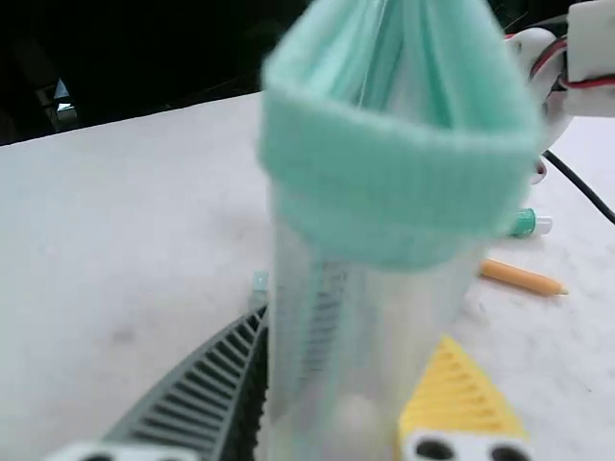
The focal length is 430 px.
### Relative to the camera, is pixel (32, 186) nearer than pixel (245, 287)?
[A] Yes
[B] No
[B] No

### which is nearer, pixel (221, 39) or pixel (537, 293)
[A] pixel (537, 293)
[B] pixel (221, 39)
[A] pixel (537, 293)

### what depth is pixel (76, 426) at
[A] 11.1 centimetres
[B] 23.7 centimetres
[B] 23.7 centimetres

